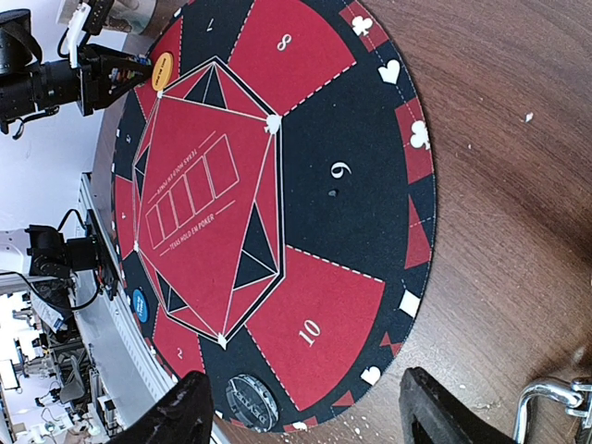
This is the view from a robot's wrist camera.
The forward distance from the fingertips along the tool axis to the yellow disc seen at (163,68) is 0.31 meters.
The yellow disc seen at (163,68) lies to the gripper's left.
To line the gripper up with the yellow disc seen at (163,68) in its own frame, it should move 0.17 meters left and 0.12 meters up.
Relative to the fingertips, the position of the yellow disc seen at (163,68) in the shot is higher.
